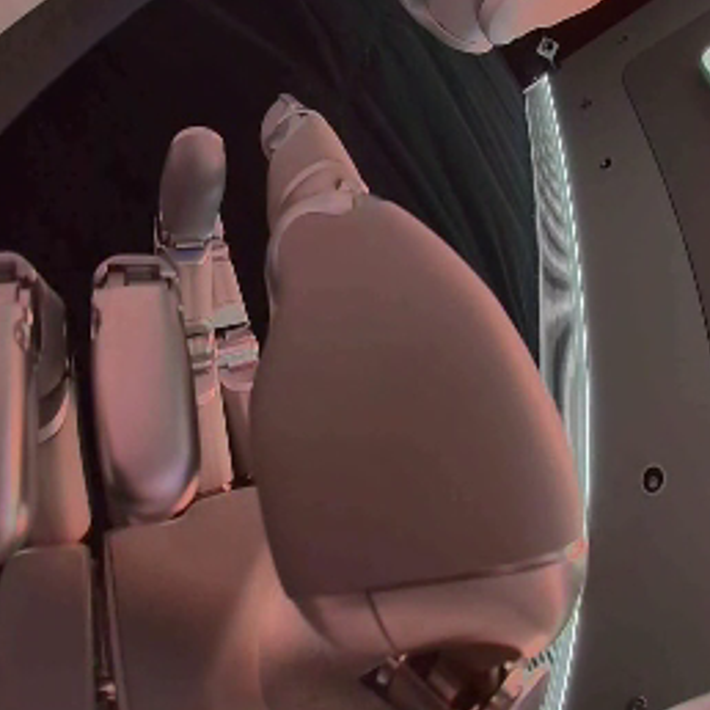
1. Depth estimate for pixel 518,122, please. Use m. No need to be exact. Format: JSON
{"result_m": 2.10}
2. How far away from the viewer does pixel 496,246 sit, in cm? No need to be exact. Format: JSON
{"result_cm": 130}
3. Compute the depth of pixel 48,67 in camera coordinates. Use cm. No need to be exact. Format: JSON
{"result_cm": 19}
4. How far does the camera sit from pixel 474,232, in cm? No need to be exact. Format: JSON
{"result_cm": 118}
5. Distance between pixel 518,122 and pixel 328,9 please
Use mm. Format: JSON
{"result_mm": 1739}
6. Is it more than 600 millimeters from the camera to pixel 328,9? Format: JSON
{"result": true}
